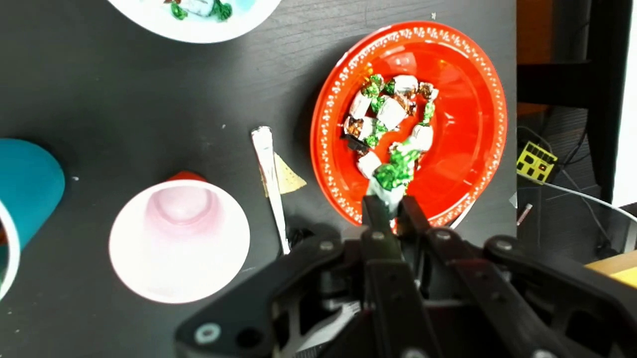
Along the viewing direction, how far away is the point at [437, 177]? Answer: Approximately 34.3 cm
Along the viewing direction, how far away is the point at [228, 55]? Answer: Approximately 28.8 cm
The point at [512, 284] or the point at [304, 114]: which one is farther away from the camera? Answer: The point at [304, 114]
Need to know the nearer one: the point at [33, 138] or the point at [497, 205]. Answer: The point at [33, 138]
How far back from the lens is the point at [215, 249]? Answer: Approximately 22.3 cm
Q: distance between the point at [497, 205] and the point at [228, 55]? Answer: Approximately 32.1 cm
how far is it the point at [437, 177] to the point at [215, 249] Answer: Approximately 21.6 cm
